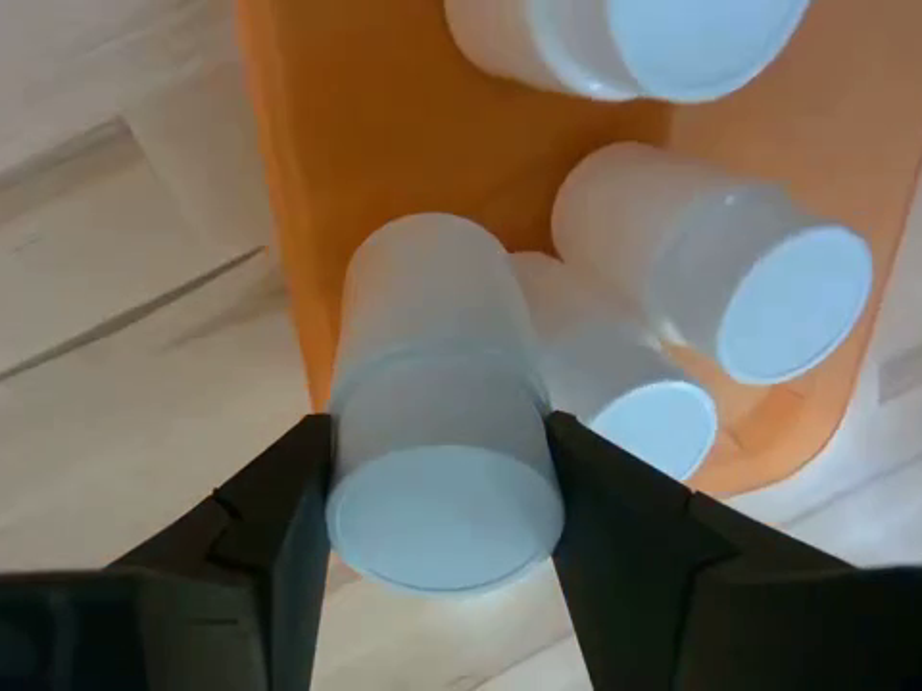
The white cap at (444, 501) has a width of 1.2 inches.
In this image, the depth of the orange basket at (402, 135) is roughly 6.3 inches.
The camera is separated from the white cap at (444, 501) by 3.4 inches.
